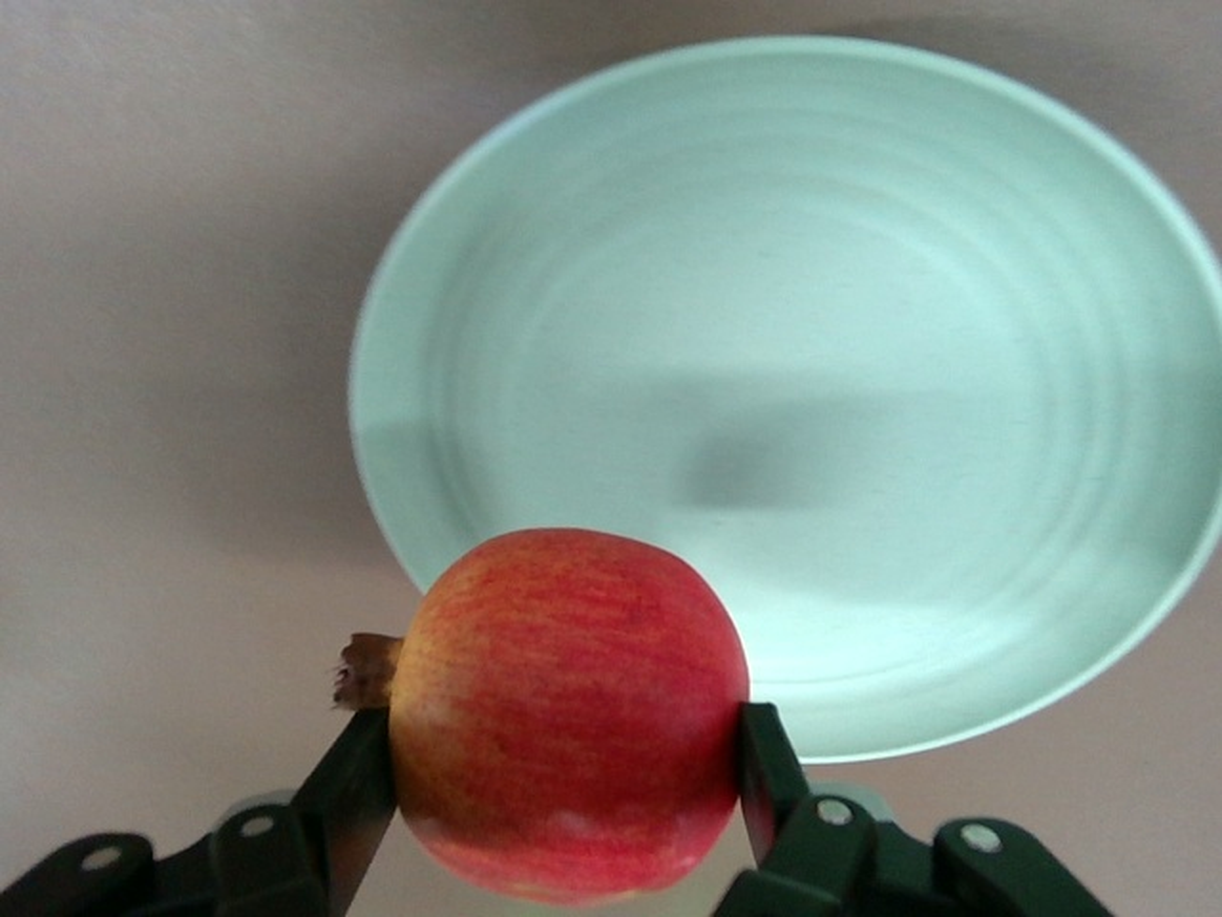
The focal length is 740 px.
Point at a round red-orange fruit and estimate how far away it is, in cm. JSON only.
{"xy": [568, 707], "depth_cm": 12.5}
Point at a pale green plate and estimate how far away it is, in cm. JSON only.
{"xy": [802, 384], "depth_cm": 19.5}
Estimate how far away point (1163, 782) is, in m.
0.259
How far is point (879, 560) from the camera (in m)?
0.221
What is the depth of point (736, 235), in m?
0.176
